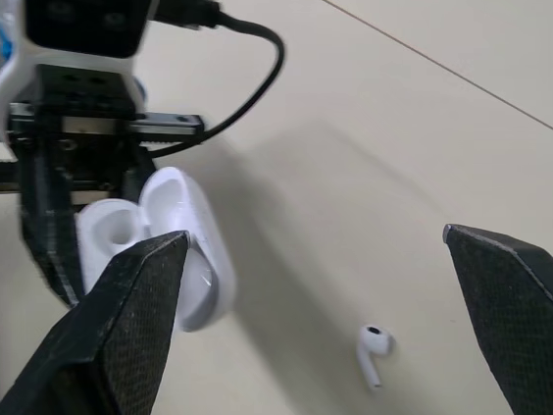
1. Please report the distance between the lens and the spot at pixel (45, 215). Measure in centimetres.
12.2 centimetres.
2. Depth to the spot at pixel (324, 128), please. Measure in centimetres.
28.6 centimetres.
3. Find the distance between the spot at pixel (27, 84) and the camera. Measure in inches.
5.9 inches.
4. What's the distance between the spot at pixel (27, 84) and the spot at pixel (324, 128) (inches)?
7.5 inches.
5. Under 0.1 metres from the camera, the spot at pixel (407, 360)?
No.
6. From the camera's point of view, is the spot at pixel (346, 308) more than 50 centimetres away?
No.
